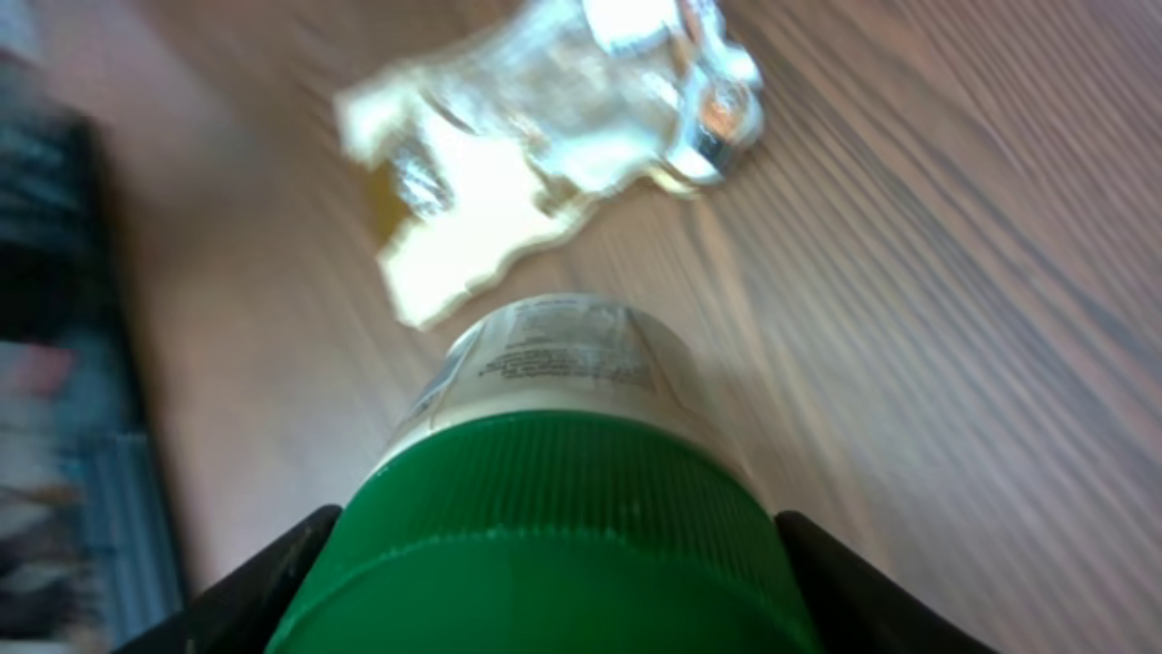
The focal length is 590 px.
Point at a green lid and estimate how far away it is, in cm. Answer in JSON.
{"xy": [551, 535], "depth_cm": 6.4}
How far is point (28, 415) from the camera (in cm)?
36.1
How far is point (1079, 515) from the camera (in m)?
0.226
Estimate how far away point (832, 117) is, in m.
0.275
